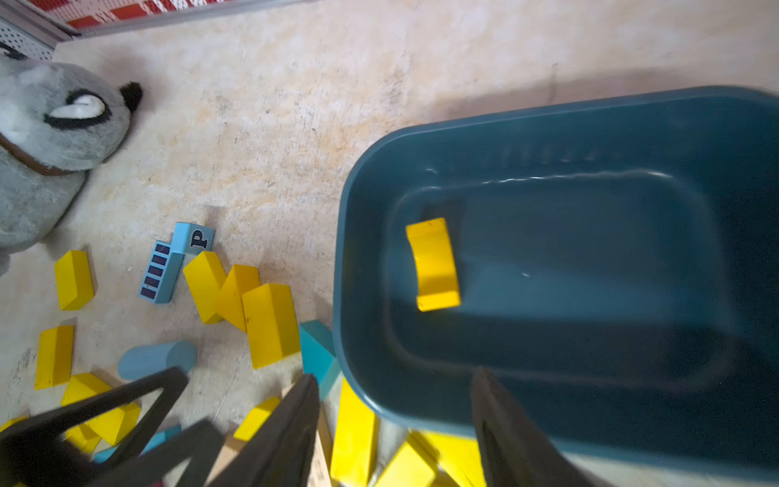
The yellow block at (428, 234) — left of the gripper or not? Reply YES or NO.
NO

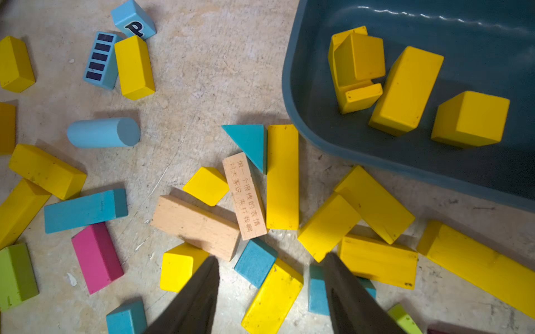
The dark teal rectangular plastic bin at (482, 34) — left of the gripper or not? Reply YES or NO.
NO

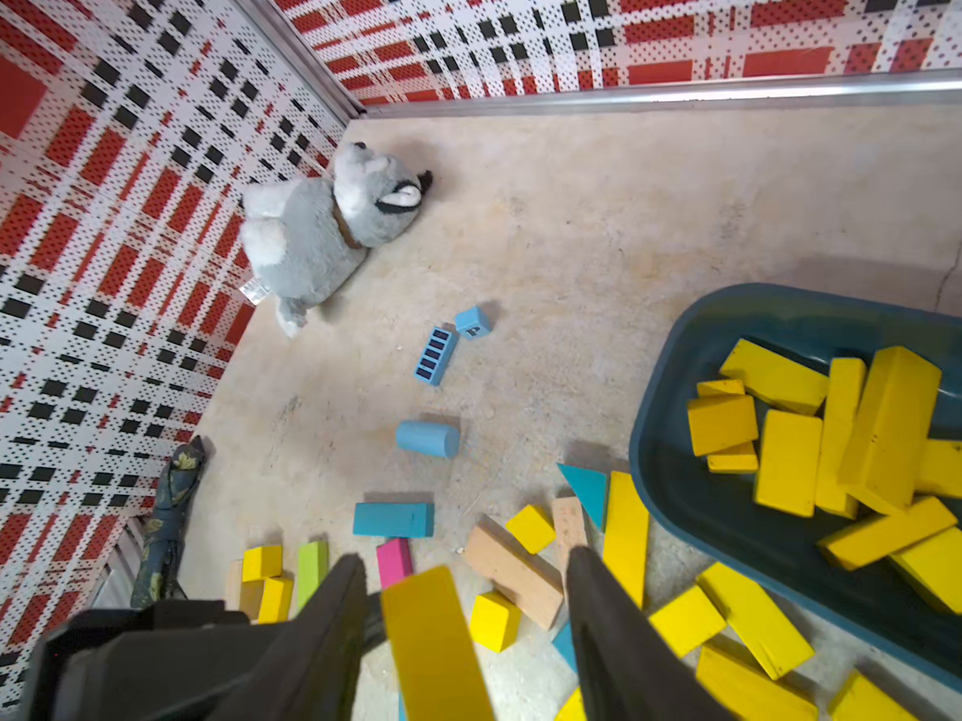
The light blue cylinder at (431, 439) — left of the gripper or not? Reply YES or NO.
YES

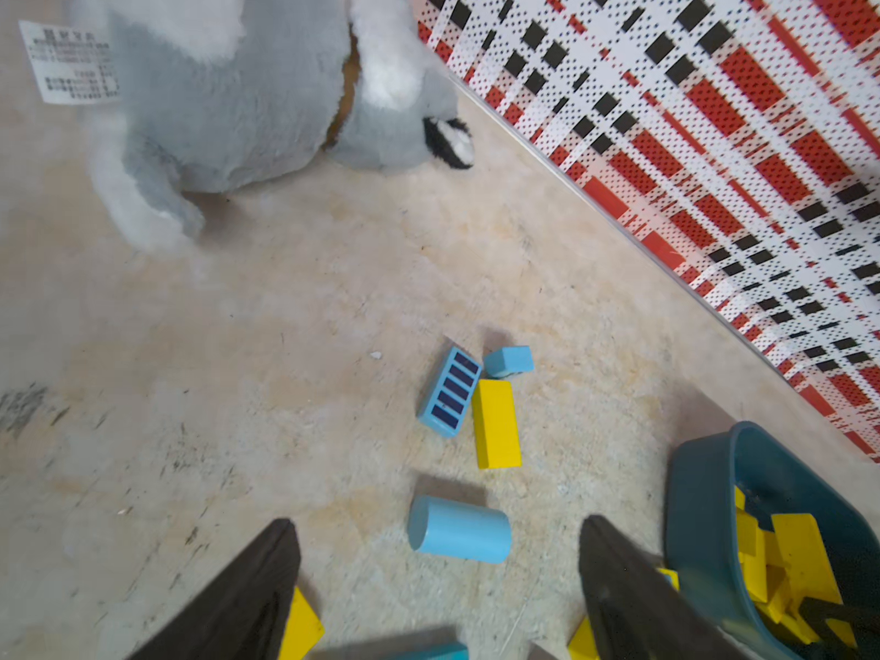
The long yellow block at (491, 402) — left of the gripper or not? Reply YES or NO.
NO

